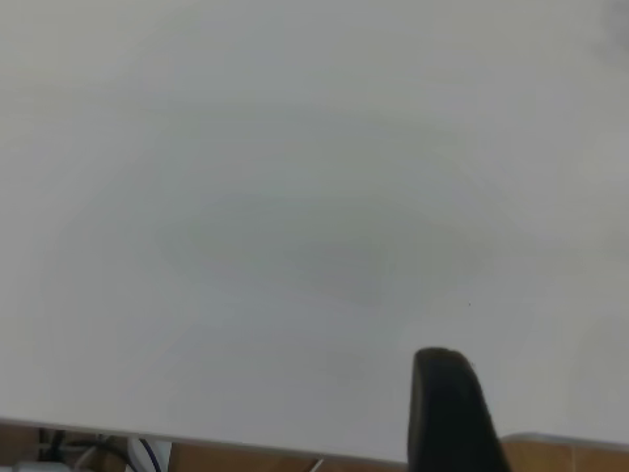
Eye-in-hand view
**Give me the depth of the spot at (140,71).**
561 mm

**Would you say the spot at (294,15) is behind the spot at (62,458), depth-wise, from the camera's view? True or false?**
false

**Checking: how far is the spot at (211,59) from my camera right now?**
569 mm

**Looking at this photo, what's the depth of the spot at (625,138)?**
561 mm

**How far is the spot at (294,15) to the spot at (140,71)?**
121 mm

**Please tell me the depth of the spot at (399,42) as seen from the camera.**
585 mm

